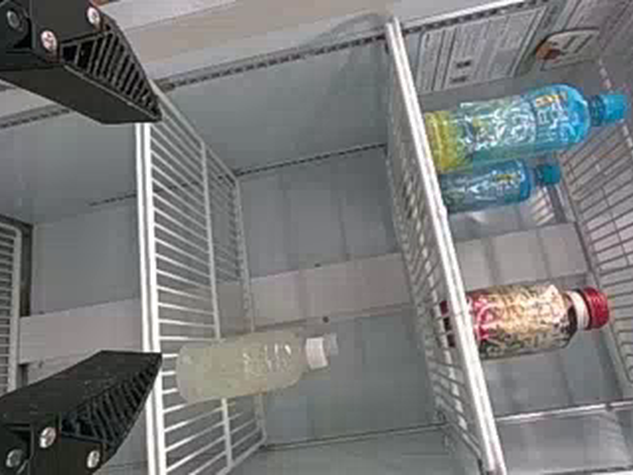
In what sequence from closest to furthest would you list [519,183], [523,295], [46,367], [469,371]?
[469,371] → [523,295] → [519,183] → [46,367]

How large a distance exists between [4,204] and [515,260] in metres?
0.89

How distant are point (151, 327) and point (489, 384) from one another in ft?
1.75

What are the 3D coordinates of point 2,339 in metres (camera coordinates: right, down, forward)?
(-0.577, 0.188, 0.780)

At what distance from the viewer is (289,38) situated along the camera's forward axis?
0.47 metres

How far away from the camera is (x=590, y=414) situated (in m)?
0.62

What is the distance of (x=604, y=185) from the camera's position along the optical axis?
0.60 meters

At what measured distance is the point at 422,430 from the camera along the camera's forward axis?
0.67 meters

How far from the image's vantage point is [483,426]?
332 millimetres

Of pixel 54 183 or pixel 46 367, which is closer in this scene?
pixel 54 183

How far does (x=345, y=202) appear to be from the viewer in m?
0.77

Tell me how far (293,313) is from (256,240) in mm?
152

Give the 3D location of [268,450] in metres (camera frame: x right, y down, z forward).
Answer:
(-0.078, 0.343, 0.689)

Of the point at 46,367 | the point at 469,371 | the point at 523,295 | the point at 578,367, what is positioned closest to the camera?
the point at 469,371

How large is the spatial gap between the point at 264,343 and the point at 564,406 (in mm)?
505

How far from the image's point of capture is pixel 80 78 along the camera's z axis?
0.13 metres

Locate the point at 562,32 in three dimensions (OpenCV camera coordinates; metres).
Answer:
(0.302, -0.252, 0.524)

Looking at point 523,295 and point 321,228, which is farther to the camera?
point 321,228

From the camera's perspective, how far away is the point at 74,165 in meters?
0.67

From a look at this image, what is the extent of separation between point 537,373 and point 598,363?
0.09m

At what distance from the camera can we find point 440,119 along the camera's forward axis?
0.43 meters

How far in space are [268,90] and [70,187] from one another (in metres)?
0.43
